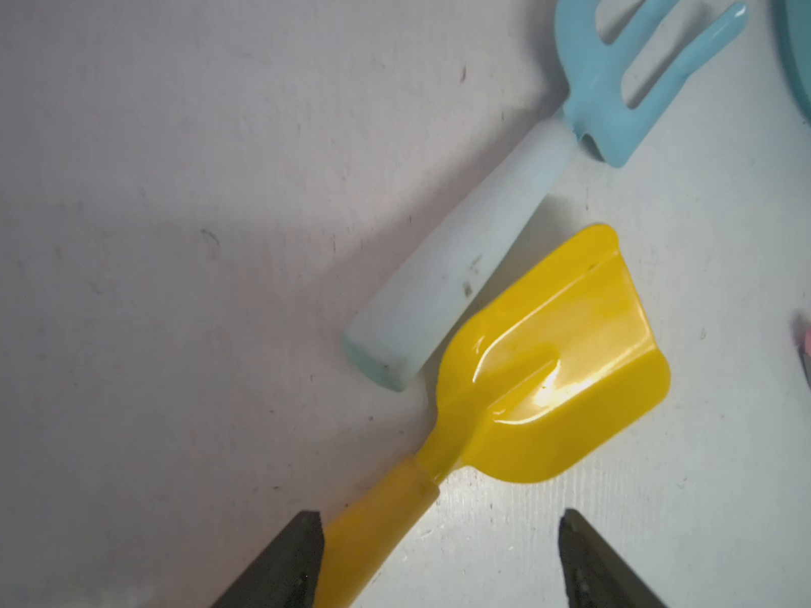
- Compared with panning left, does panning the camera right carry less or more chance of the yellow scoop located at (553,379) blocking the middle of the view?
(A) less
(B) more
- B
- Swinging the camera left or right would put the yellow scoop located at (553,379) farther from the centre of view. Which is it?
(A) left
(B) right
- A
